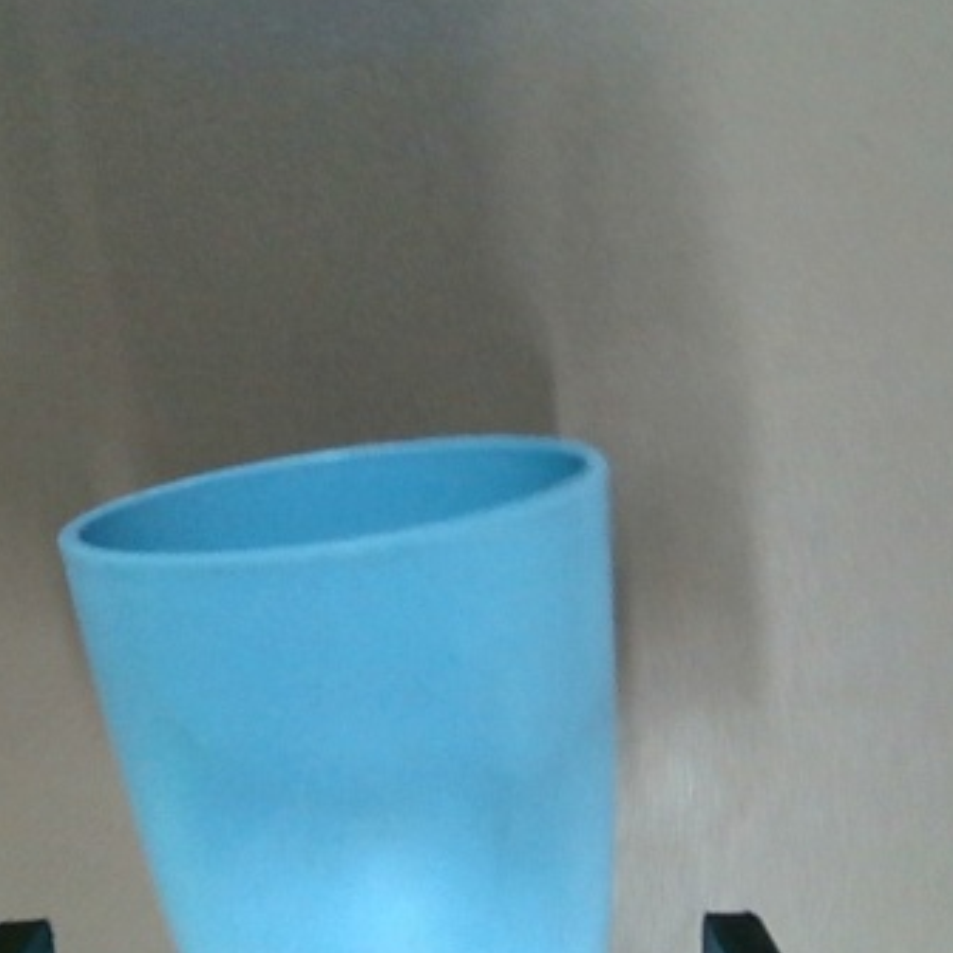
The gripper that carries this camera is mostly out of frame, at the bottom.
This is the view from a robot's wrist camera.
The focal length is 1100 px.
Input: tool tip to the light-blue cup, in tool frame
No need to be exact. Say it as you would aloud.
Output: Left by zero centimetres / up by five centimetres / back by four centimetres.
